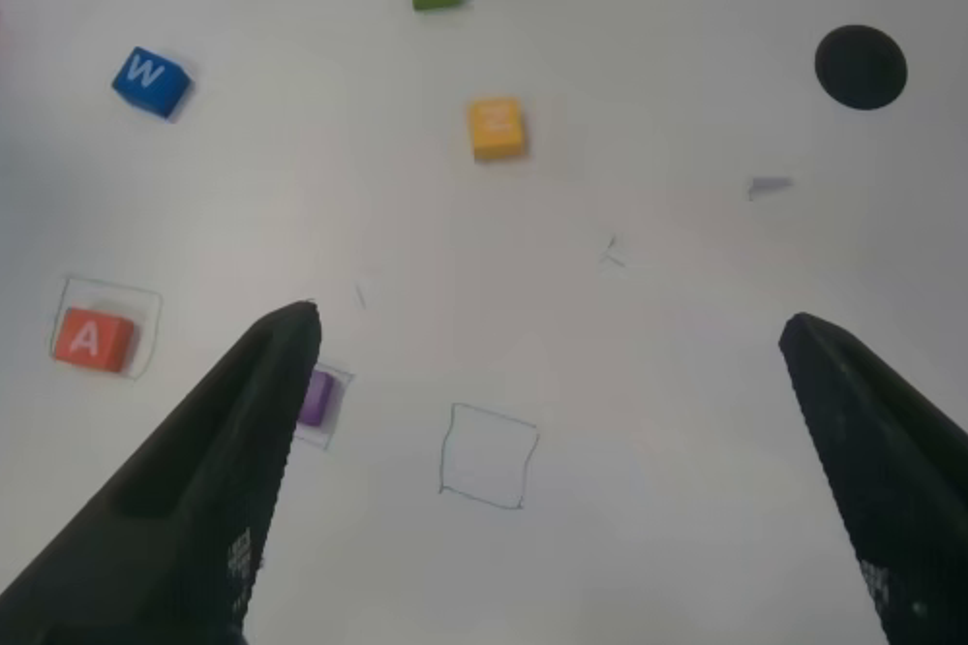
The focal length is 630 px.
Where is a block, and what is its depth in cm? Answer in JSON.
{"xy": [150, 84], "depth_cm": 36.0}
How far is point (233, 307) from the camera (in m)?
0.356
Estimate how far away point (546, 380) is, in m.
0.355
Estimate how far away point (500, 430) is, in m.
0.350
